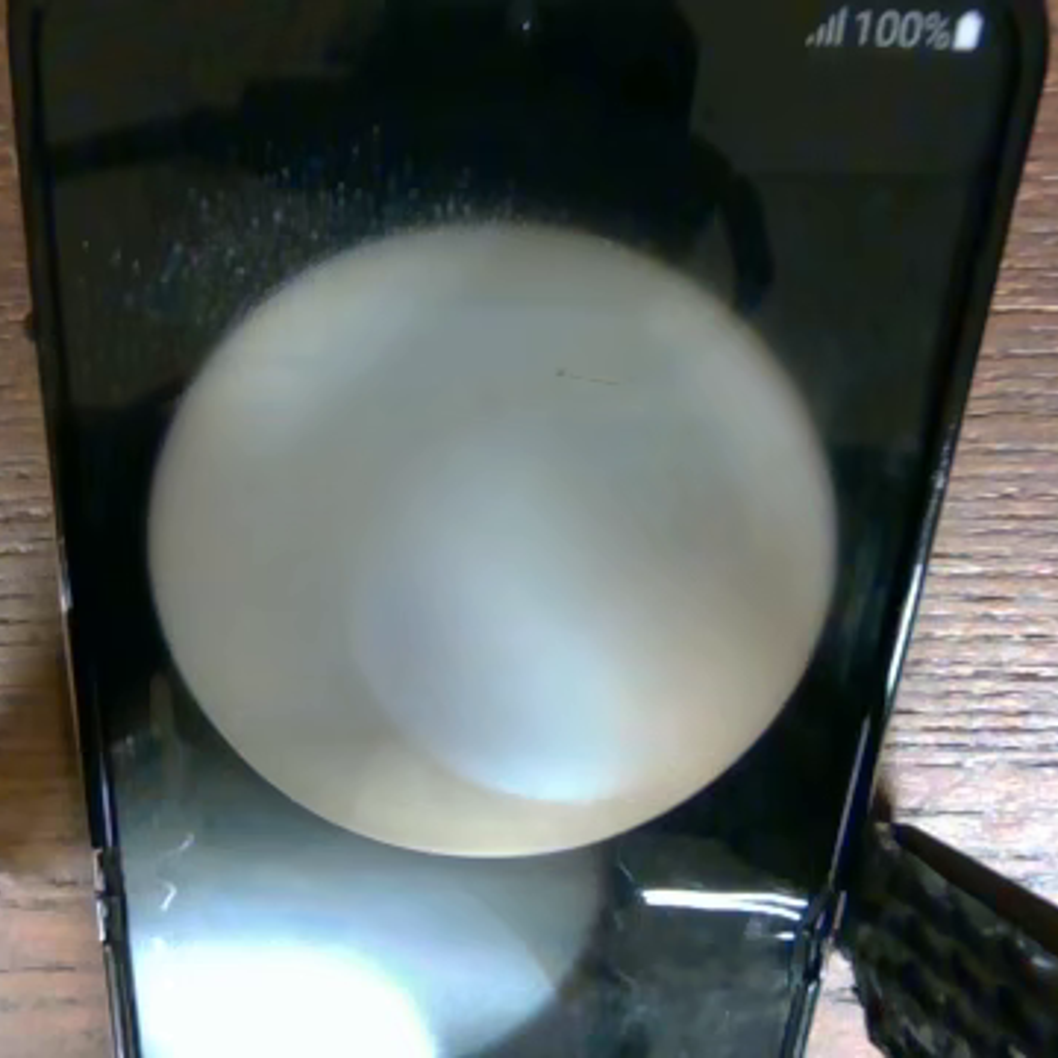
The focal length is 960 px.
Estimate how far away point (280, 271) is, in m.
0.072
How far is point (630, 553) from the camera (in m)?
0.074
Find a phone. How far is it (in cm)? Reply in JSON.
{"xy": [780, 142], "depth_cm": 6.9}
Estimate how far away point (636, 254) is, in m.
0.071
